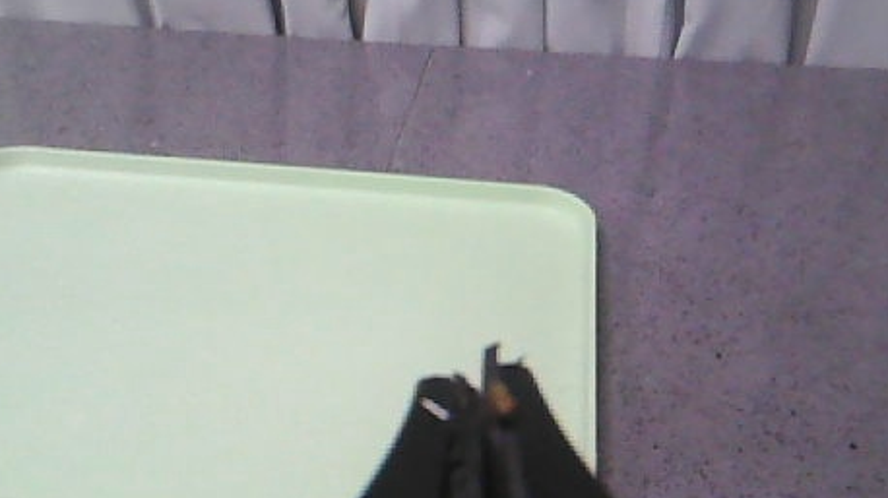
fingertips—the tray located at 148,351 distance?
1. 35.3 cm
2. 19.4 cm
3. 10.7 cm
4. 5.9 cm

1

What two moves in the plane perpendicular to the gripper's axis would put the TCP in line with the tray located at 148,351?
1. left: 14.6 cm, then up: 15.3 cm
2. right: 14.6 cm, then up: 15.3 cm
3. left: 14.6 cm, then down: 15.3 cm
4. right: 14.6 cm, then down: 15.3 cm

3

